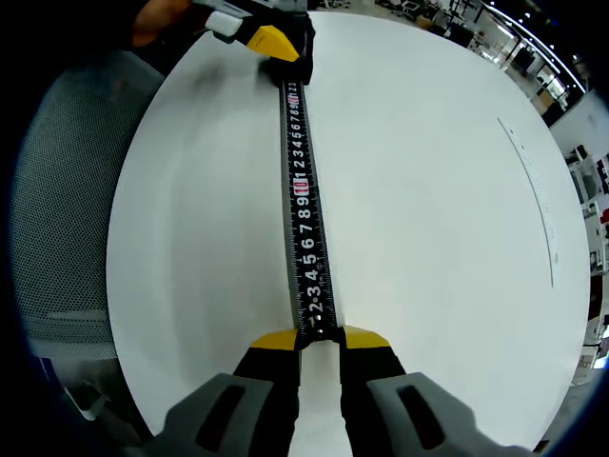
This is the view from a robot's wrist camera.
the surface at x=318, y=65 farther than the surface at x=422, y=256 by (inches) = 2.1
the surface at x=376, y=171 camera range (inches) = 6.1
the surface at x=289, y=217 depth value (inches) = 5.2
closer to viewer the surface at x=427, y=389 vs the surface at x=365, y=262 = surface at x=427, y=389
the surface at x=272, y=309 depth estimate (inches) = 5.1
3D dist the surface at x=376, y=171 to the surface at x=272, y=309 (inches) = 5.2
